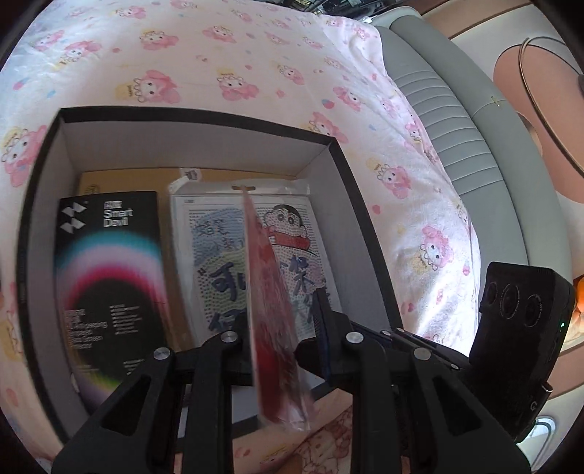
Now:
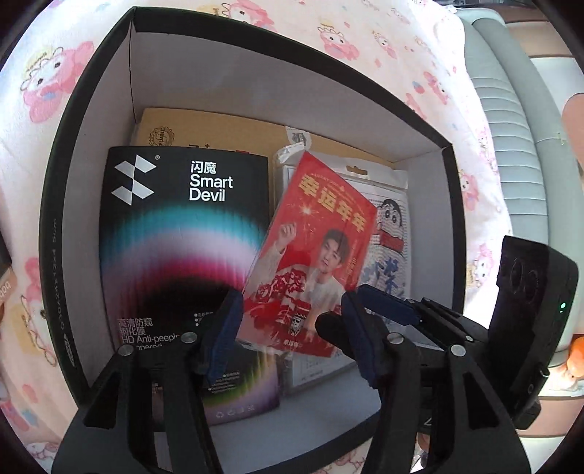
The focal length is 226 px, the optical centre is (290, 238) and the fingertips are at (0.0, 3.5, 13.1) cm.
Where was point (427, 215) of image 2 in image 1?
[332, 211]
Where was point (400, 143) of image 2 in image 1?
[289, 157]
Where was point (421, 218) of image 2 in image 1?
[327, 216]
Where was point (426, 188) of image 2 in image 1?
[325, 188]
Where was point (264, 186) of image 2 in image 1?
[154, 211]
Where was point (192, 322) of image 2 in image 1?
[110, 313]
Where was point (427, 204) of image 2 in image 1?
[330, 201]
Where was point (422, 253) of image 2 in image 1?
[338, 249]
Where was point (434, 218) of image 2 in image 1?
[338, 211]
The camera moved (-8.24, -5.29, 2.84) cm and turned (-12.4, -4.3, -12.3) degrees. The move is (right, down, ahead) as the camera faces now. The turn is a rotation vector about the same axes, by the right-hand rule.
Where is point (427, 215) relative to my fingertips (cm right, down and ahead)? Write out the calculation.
In image 1: (332, 211)
Lens distortion: too large to triangulate
Depth by eye ≈ 24.5 cm
Right of the camera ≈ 17.3 cm
Down from the camera ≈ -2.9 cm
Offset = (right, down, depth) − fingertips = (17.3, -2.9, 24.5) − (0.0, 3.5, 13.1) = (17.3, -6.4, 11.4) cm
Between the fingers? no
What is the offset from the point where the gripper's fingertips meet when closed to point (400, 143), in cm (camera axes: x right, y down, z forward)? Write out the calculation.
In image 1: (289, 157)
Lens distortion: too large to triangulate
Depth by eye ≈ 20.2 cm
Right of the camera ≈ 11.6 cm
Down from the camera ≈ -9.9 cm
Offset = (right, down, depth) − fingertips = (11.6, -9.9, 20.2) − (0.0, 3.5, 13.1) = (11.6, -13.4, 7.1) cm
Between the fingers? no
